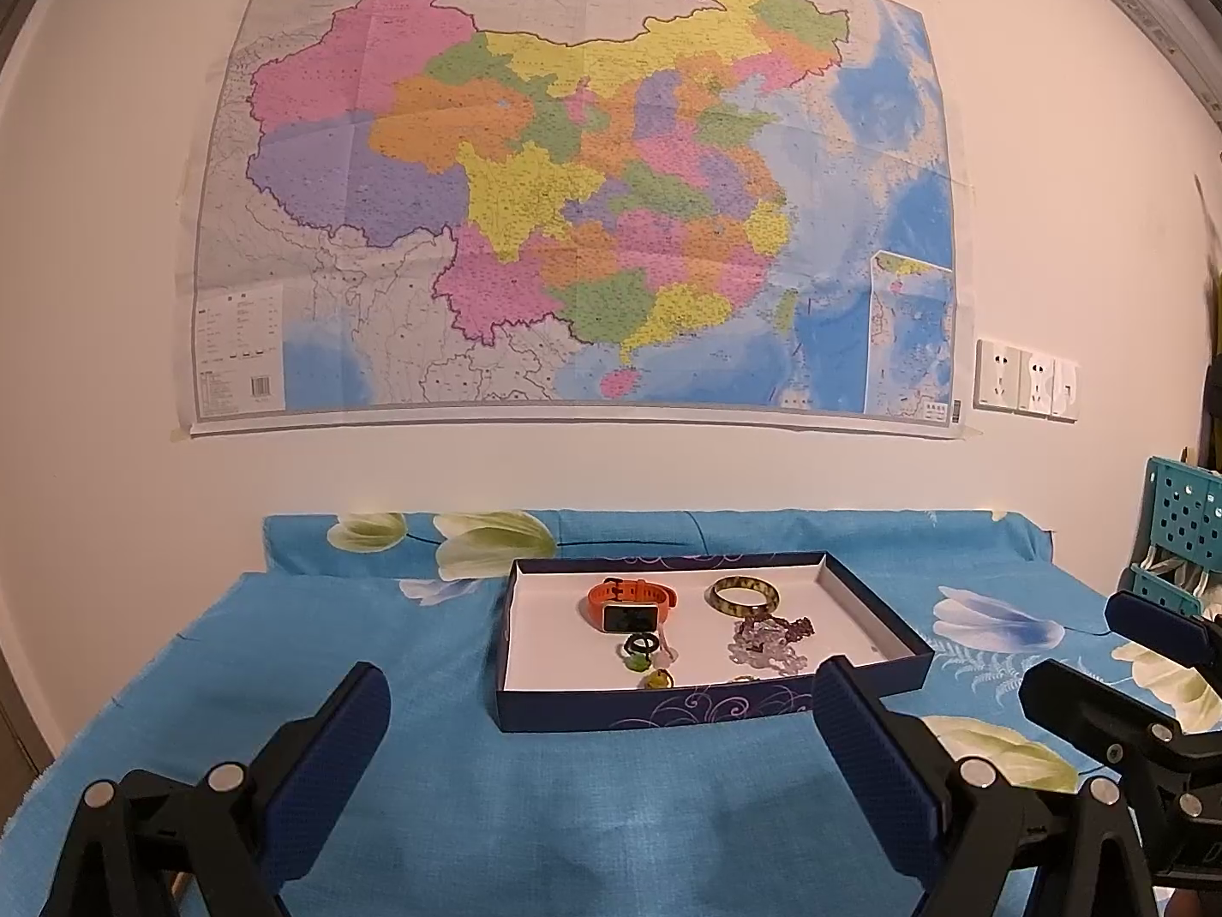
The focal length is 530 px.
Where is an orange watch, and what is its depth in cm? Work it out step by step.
Pixel: (625, 606)
Opposite edges: (587, 603), (669, 609)
Size in the image = √((669 - 587)² + (609 - 603)²) = 82 px
Actual size ≈ 6.3 cm
Depth = focal length · actual size / size in the image = 530 · 6.3 / 82 = 40.7 cm
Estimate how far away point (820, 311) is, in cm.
48.9
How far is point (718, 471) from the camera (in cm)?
53.8
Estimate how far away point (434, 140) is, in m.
0.411
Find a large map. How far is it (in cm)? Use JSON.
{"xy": [482, 188], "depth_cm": 43.4}
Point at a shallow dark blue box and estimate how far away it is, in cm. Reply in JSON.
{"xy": [901, 668], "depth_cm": 30.2}
